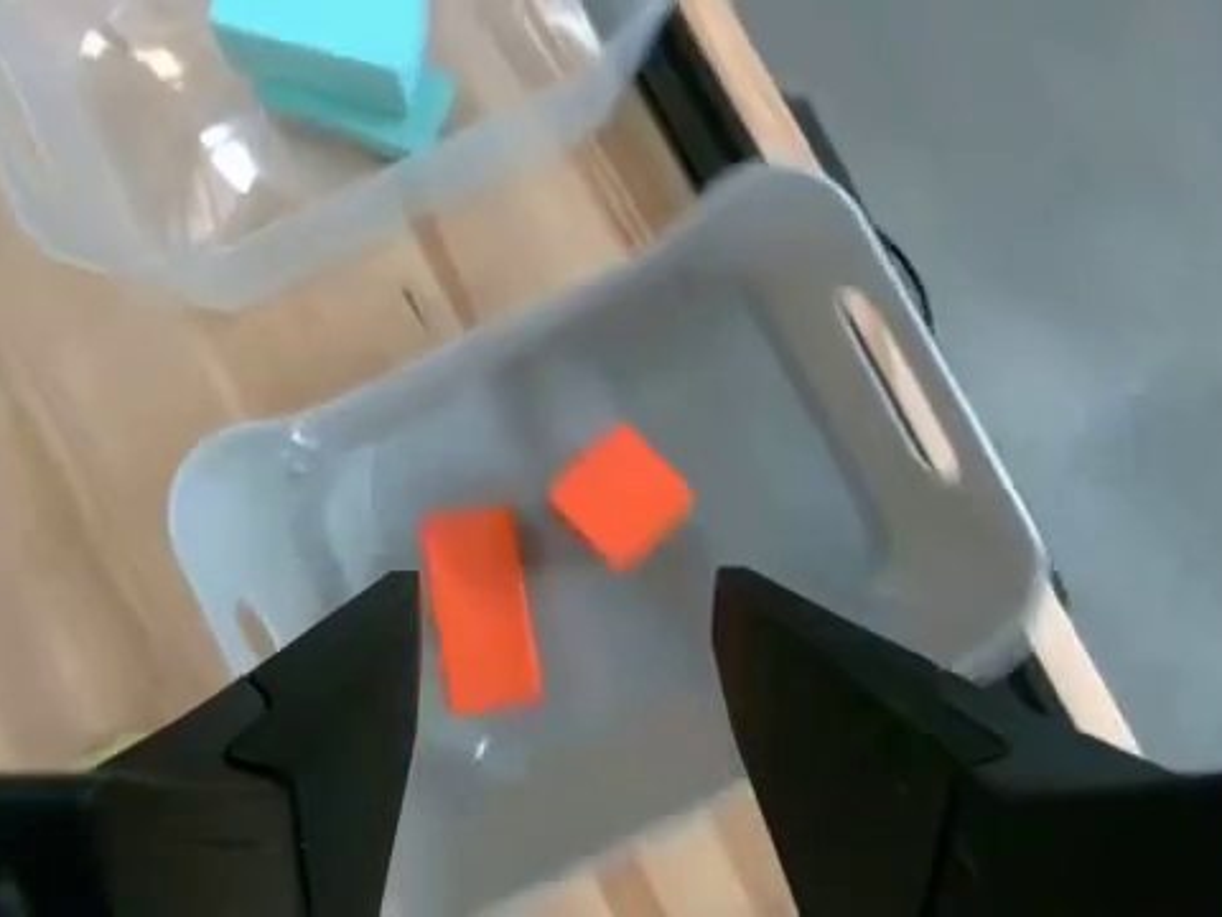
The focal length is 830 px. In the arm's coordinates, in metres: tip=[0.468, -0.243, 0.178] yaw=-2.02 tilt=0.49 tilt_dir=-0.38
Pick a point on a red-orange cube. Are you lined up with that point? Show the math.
Red-orange cube: pixel (622, 495)
Where the gripper would land: (548, 580)
Error right in the image ≈ 0.019 m
Error up in the image ≈ 0.025 m
Image right, in the arm's axes = (cos(yaw), sin(yaw)) = (cos(-2.02), sin(-2.02)) = (-0.434, -0.901)
Image up, in the arm's axes = (-sin(yaw), cos(yaw)) = (0.901, -0.434)
Move = error right · image right + error up · image up = 0.019 · (-0.434, -0.901) + 0.025 · (0.901, -0.434) = (0.014, -0.028) m
Target = tip + move = (0.468, -0.243) + (0.014, -0.028) = (0.482, -0.271) m
Length of the move = √(0.014² + (-0.028)²) = 0.031 m
Lined up (within 0.02 m)? 0.031 ≥ 0.02, so no
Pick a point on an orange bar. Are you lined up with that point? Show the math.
Orange bar: pixel (474, 584)
Where the gripper would land: (548, 580)
Error right in the image ≈ -0.023 m
Error up in the image ≈ -0.001 m
Image right, in the arm's axes = (cos(yaw), sin(yaw)) = (cos(-2.02), sin(-2.02)) = (-0.434, -0.901)
Image up, in the arm's axes = (-sin(yaw), cos(yaw)) = (0.901, -0.434)
Move = error right · image right + error up · image up = -0.023 · (-0.434, -0.901) + (-0.001) · (0.901, -0.434) = (0.009, 0.021) m
Target = tip + move = (0.468, -0.243) + (0.009, 0.021) = (0.477, -0.222) m
Length of the move = √(0.009² + 0.021²) = 0.023 m
Lined up (within 0.02 m)? 0.023 ≥ 0.02, so no
